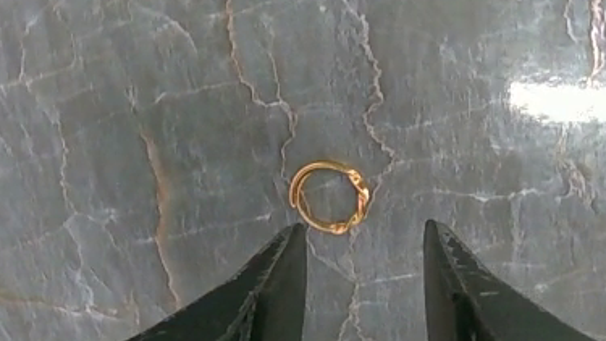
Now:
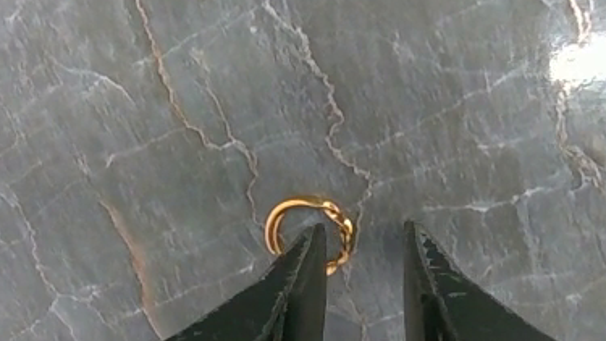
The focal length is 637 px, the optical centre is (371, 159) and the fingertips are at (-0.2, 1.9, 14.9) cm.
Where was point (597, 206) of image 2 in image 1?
[576, 212]
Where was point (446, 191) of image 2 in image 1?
[456, 178]
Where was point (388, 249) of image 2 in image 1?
[395, 221]
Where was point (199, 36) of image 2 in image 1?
[272, 4]
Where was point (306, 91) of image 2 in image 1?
[356, 70]
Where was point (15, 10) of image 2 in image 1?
out of view
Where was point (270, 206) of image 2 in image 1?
[300, 164]
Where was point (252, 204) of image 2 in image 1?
[283, 160]
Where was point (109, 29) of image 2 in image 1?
out of view
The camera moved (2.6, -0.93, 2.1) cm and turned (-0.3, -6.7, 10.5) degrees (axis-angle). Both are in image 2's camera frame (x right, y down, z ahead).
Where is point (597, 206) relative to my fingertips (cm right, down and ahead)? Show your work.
Same point in image 1: (576, 212)
Lens distortion: small
Corrected for the turn = (576, 212) rotated by (0.3, 6.7, -10.5) degrees = (668, 164)
Disparity in x = 668 - 597 = 71 px
Pixels from centre = 668 - 371 = 297 px
Depth = (focal length × move right - pixels from centre × move ahead) / disparity = (637 × 2.6 - 297 × 2.1) / 71 = (1656.2 - 623.7) / 71 = 1032.5 / 71 = 14.5 cm
Right of the camera = (x - centre x) × depth / focal length = (597 - 371) × 14.5 / 637 = 5.1 cm
Down from the camera = (y - centre y) × depth / focal length = (206 - 159) × 14.5 / 637 = 1.1 cm
From the fingertips = (right, down, depth) - fingertips = (5.1, 1.1, 14.5) - (-0.2, 1.9, 14.9) = (5.3, -0.8, -0.4) cm
Between the fingers? no
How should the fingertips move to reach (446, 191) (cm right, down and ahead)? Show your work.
Same point in image 1: (456, 178)
Lens distortion: small
Corrected for the turn = (456, 178) rotated by (0.3, 6.7, -10.5) degrees = (535, 152)
Disparity in x = 535 - 446 = 89 px
Pixels from centre = 535 - 371 = 164 px
Depth = (focal length × move right - pixels from centre × move ahead) / disparity = (637 × 2.6 - 164 × 2.1) / 89 = (1656.2 - 344.4) / 89 = 1311.8 / 89 = 14.7 cm
Right of the camera = (x - centre x) × depth / focal length = (446 - 371) × 14.7 / 637 = 1.7 cm
Down from the camera = (y - centre y) × depth / focal length = (191 - 159) × 14.7 / 637 = 0.7 cm
From the fingertips = (right, down, depth) - fingertips = (1.7, 0.7, 14.7) - (-0.2, 1.9, 14.9) = (1.9, -1.2, -0.2) cm
Between the fingers? maybe
